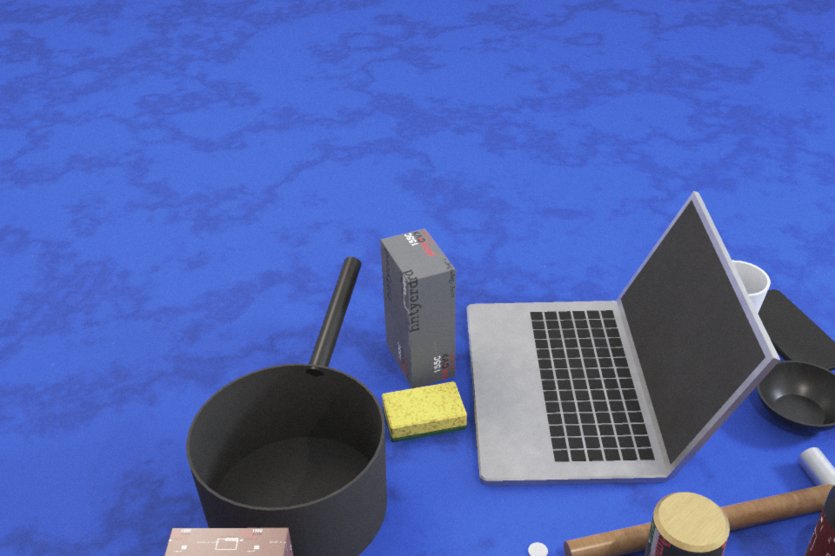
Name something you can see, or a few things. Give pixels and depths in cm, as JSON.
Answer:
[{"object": "box", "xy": [419, 307], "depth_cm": 103.6}, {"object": "bowl", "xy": [799, 395], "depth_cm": 107.8}]

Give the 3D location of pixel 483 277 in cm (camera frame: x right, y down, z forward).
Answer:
(9.5, -0.1, 129.0)

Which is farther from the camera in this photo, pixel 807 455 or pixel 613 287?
pixel 613 287

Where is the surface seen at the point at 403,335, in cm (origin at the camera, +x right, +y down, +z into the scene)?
(-1.7, 7.0, 108.6)

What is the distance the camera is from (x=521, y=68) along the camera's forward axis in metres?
1.87

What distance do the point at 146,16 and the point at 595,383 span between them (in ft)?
5.16

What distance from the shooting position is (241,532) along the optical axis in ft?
2.43

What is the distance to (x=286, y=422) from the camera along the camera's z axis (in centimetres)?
102.7

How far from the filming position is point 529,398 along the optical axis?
107.5cm

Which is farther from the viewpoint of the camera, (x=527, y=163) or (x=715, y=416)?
(x=527, y=163)

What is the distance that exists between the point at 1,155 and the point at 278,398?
92.9cm

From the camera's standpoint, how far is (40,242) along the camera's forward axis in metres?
1.39

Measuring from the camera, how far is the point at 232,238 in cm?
138.6

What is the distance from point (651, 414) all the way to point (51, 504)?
685 mm

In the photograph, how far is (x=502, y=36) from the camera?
6.570 feet

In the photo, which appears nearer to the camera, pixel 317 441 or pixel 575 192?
pixel 317 441

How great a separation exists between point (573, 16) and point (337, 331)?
1342 mm

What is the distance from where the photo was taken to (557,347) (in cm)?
114.6
